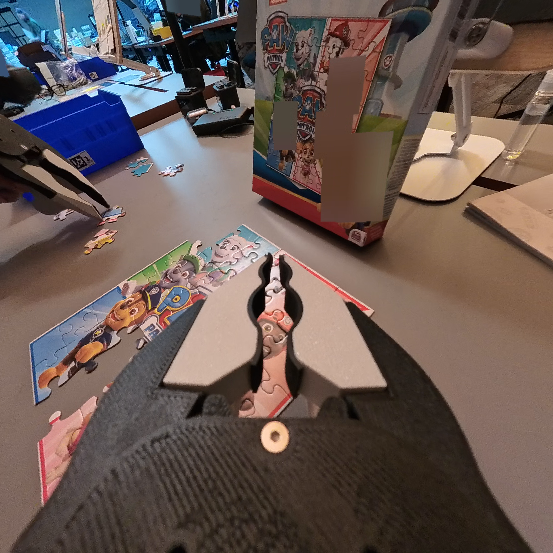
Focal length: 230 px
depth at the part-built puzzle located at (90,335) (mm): 238
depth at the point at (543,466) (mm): 124
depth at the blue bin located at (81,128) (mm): 470
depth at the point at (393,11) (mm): 148
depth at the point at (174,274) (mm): 271
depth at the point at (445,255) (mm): 218
